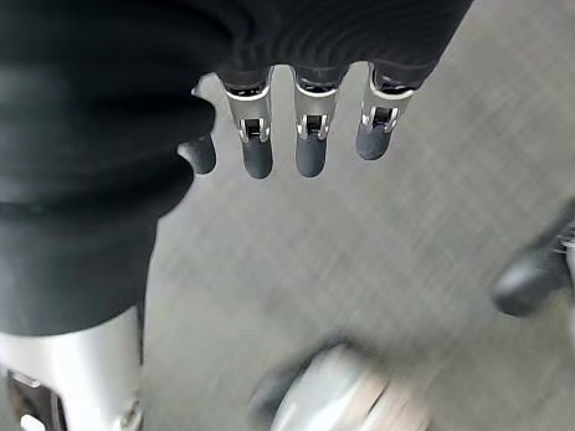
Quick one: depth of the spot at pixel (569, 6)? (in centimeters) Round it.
57 cm, roughly.
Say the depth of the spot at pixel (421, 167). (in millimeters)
592 mm.
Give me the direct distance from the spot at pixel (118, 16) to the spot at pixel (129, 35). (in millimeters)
They're about 3 mm apart.
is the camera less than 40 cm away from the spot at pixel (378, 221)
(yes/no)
No
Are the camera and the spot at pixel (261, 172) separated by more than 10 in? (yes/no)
No
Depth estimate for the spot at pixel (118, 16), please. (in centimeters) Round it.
I'd estimate 5 cm.
